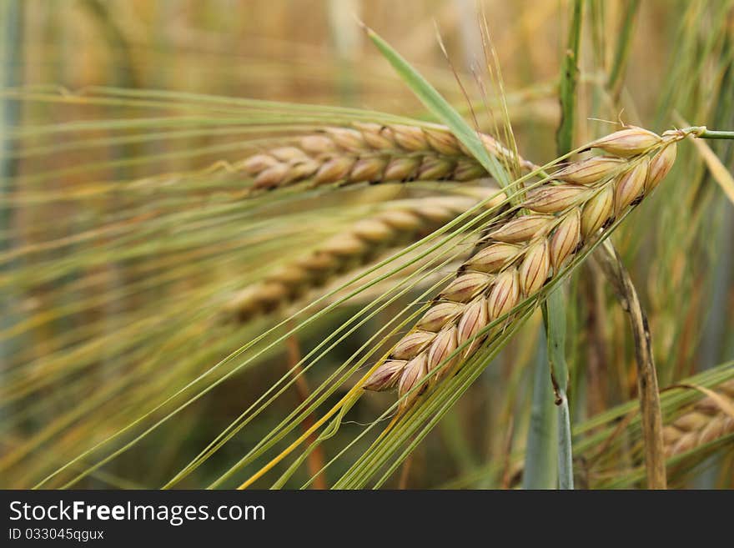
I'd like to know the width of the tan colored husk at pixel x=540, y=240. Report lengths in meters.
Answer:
about 0.014 m
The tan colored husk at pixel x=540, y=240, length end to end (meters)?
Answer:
about 0.075 m
